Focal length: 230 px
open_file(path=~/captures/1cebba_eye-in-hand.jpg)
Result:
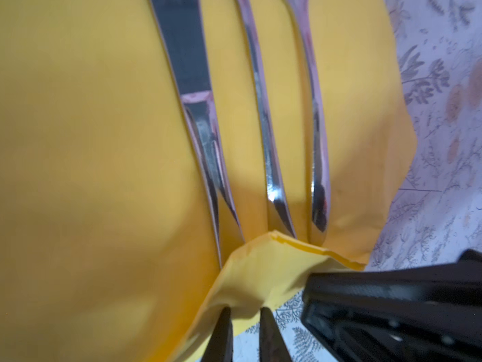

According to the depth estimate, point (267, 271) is 0.10 m from the camera.
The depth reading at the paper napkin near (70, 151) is 0.07 m.
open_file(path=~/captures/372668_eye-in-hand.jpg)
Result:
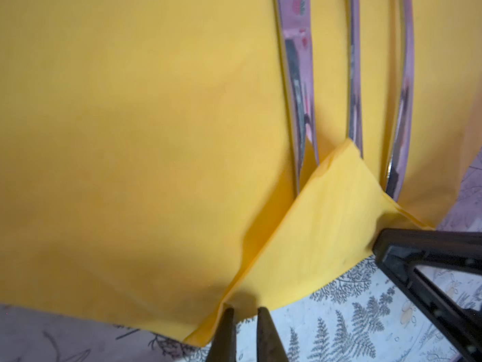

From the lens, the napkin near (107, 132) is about 0.06 m away.
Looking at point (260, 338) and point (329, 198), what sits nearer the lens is point (260, 338).
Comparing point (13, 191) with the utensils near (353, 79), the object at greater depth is the utensils near (353, 79).
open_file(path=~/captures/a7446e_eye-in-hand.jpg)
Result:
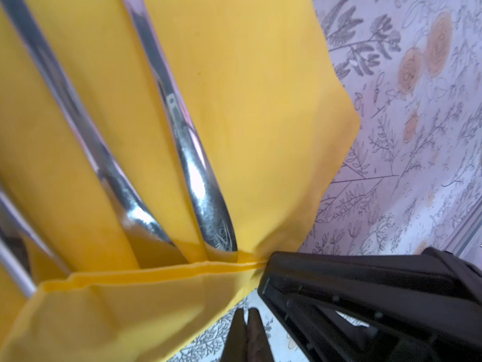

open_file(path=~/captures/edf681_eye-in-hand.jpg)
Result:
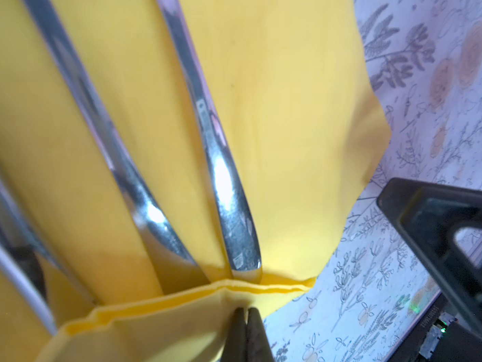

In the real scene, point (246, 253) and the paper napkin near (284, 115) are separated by 0.05 m, point to point.
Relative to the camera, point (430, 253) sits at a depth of 0.08 m.
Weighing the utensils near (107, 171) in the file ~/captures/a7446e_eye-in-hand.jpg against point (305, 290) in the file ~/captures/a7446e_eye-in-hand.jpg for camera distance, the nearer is the utensils near (107, 171) in the file ~/captures/a7446e_eye-in-hand.jpg.
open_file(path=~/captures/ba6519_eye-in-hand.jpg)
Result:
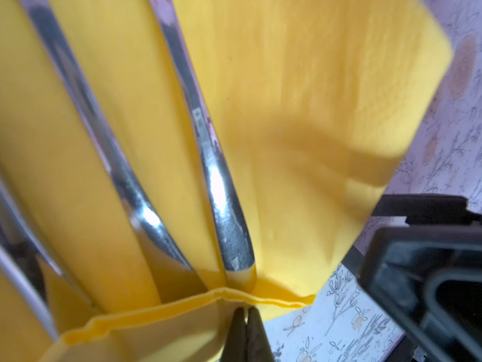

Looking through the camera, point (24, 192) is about 0.05 m away.
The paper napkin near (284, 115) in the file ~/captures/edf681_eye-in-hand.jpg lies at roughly 0.08 m from the camera.
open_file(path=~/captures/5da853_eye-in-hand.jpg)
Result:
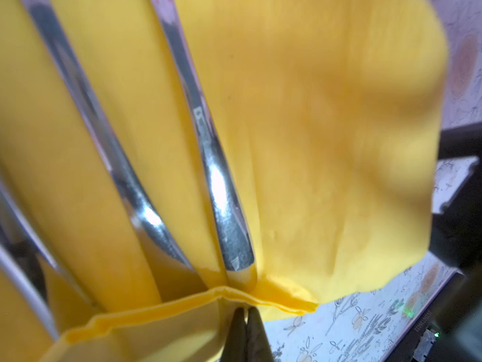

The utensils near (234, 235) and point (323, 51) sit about 0.06 m from each other.
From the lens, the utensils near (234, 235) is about 0.08 m away.
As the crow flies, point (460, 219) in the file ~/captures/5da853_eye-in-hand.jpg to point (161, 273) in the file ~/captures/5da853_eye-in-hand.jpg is 0.12 m.
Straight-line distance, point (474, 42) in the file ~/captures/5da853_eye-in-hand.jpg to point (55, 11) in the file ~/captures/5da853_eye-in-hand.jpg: 0.23 m.
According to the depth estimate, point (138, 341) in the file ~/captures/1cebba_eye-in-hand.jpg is 0.09 m from the camera.
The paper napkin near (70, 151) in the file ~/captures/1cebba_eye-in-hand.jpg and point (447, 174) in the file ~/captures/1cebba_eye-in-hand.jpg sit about 0.27 m from each other.
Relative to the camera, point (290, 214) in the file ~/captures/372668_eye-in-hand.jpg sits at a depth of 0.09 m.
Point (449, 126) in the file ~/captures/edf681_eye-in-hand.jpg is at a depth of 0.16 m.
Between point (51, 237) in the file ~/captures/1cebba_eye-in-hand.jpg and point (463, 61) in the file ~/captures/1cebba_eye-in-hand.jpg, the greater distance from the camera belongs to point (463, 61) in the file ~/captures/1cebba_eye-in-hand.jpg.
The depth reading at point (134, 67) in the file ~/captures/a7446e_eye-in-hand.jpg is 0.07 m.
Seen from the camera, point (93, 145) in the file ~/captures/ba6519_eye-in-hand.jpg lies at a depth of 0.06 m.
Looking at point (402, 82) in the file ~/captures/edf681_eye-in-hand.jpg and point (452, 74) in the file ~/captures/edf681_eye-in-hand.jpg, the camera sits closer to point (402, 82) in the file ~/captures/edf681_eye-in-hand.jpg.
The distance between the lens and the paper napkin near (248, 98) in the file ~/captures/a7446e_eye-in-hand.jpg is 0.09 m.
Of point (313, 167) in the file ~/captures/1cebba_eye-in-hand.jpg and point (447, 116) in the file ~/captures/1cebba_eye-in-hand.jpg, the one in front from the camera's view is point (313, 167) in the file ~/captures/1cebba_eye-in-hand.jpg.
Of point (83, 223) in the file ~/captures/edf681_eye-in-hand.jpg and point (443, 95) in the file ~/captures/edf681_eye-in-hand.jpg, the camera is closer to point (83, 223) in the file ~/captures/edf681_eye-in-hand.jpg.
